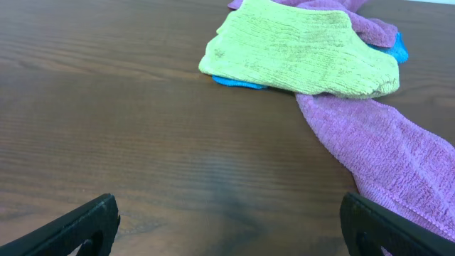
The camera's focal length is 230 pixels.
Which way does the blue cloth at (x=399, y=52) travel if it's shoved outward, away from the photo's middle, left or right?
Right
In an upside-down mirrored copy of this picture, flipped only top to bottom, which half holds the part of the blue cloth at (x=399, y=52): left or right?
Right
